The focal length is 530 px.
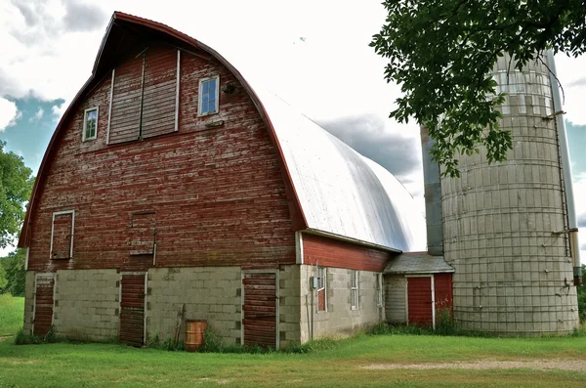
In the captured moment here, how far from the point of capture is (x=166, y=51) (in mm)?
19938

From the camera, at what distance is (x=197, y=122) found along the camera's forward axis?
1852 centimetres

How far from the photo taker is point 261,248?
16.4 m

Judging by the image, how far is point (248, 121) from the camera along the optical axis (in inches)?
685

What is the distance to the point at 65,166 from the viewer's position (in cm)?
2167

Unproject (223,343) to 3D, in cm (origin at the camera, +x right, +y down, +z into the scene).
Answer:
(-217, 464, 1644)

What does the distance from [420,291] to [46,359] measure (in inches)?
587

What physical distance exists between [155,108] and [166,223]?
14.4 feet

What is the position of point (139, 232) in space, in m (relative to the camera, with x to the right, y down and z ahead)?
(-5.54, 1.37, 19.08)

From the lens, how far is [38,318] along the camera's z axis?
21.0 metres

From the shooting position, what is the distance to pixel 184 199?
18234 millimetres

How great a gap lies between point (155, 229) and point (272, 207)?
4837 millimetres

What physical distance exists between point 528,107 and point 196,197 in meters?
13.8

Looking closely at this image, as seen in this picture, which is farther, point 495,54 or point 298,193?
point 298,193

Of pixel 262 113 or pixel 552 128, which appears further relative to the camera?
pixel 552 128

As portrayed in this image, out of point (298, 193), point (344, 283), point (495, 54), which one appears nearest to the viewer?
point (495, 54)

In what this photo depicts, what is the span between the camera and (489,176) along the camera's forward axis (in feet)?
69.5

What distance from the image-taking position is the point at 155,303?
18.0m

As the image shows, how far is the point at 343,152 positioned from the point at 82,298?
12.6 m

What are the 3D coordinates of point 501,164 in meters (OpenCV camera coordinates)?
(8.25, -1.16, 20.95)

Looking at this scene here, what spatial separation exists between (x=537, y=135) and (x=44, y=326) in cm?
2091

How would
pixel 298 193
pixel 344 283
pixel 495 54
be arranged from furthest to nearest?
pixel 344 283, pixel 298 193, pixel 495 54

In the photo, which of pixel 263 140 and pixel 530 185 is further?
pixel 530 185
